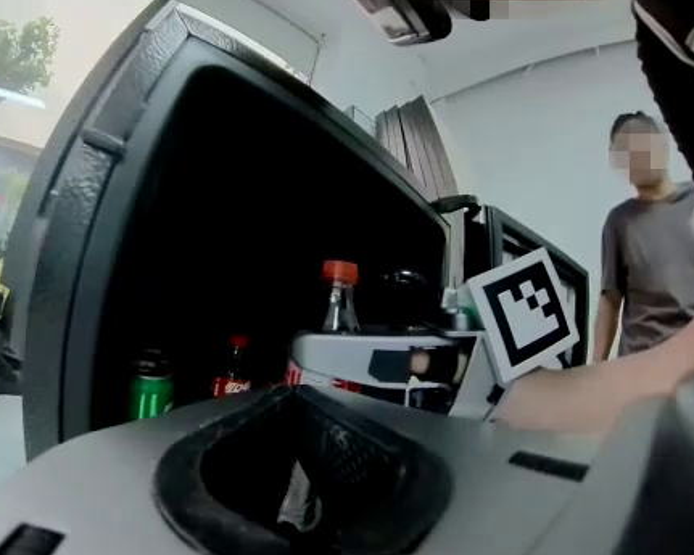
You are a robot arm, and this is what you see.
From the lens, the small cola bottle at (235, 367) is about 31.0cm away.
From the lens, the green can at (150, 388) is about 17.8cm away.
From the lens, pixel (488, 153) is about 152.7cm away.
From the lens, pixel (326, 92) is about 107.1cm away.
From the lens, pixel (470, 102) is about 165.5cm away.
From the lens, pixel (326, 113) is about 15.2cm away.
